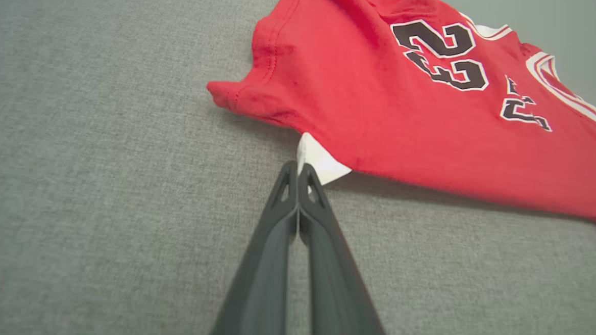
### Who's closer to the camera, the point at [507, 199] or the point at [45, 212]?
the point at [45, 212]

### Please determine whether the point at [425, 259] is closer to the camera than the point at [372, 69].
yep

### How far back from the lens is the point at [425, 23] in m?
0.249 meters

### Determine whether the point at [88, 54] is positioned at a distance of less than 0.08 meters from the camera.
nope

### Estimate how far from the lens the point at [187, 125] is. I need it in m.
0.132 meters

